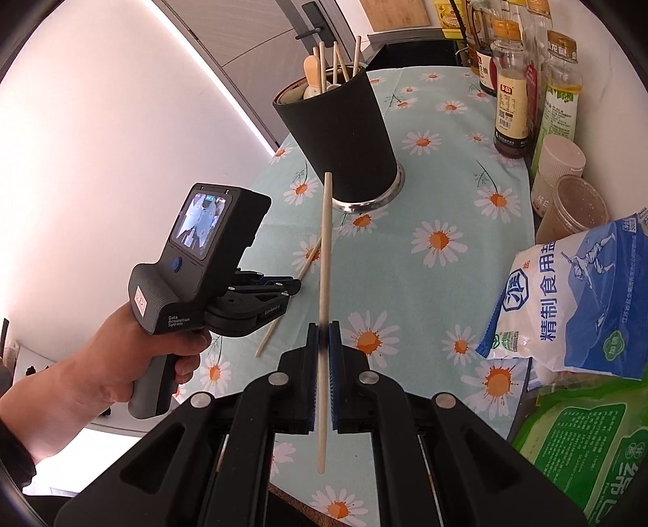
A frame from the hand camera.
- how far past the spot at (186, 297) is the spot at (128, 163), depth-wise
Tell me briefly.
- Depth difference is 31.4 in.
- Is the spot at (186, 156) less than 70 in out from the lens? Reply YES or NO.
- YES
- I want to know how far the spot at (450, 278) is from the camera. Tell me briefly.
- Somewhere near 8.9 in.
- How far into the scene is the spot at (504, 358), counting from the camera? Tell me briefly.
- It's about 6.6 in away.
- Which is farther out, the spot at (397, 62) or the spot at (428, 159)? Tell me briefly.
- Farther: the spot at (397, 62)
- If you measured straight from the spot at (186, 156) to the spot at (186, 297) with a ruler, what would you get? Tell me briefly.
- roughly 58.5 in
